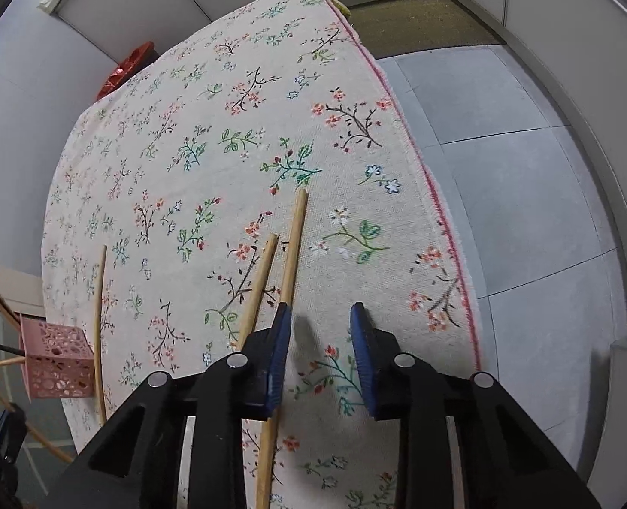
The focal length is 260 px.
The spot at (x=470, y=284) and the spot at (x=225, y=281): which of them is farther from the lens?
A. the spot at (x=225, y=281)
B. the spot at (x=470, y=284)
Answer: A. the spot at (x=225, y=281)
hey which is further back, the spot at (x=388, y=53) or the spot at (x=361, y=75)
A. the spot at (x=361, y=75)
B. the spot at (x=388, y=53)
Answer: B. the spot at (x=388, y=53)
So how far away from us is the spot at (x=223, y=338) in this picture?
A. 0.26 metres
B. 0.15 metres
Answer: B. 0.15 metres
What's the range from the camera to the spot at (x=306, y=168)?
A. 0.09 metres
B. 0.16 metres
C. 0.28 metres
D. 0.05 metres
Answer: B. 0.16 metres
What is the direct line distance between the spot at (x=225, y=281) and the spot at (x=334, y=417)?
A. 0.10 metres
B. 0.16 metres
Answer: A. 0.10 metres
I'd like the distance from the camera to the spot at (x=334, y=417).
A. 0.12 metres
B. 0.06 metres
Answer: A. 0.12 metres
